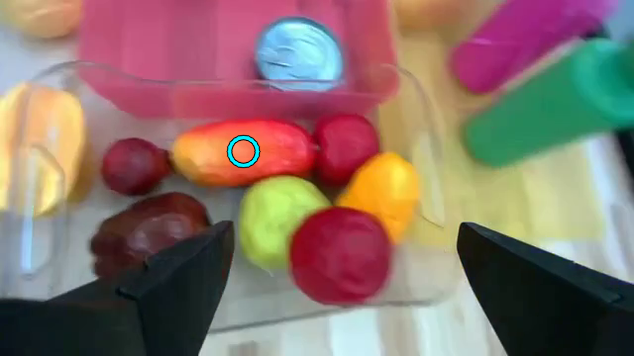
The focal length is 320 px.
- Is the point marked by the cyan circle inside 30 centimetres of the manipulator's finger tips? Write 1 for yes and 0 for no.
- 1
